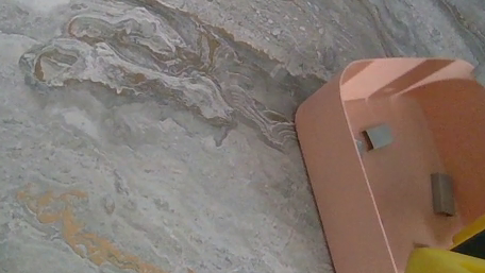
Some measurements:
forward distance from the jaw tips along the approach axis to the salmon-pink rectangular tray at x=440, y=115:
18.0 cm
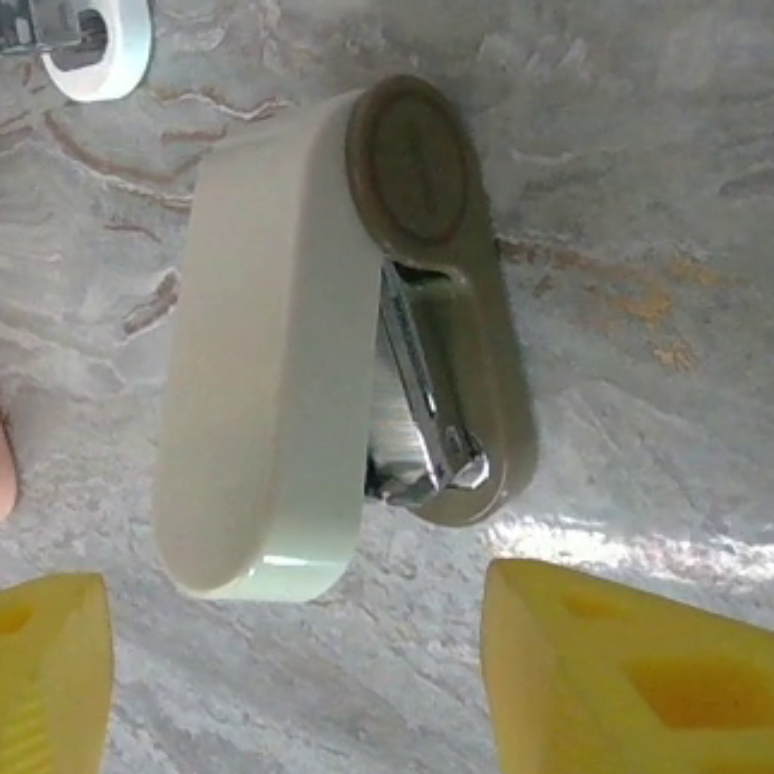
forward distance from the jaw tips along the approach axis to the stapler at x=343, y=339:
2.7 cm
